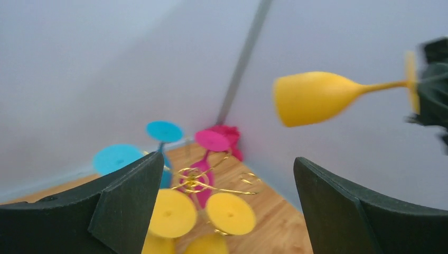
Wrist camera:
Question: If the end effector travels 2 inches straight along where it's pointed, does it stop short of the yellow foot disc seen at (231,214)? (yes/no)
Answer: No.

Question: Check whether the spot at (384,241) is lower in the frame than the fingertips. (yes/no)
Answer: Yes.

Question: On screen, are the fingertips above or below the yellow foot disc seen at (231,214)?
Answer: Above.

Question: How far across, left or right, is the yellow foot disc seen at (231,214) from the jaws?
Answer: Right: 0.2 inches.

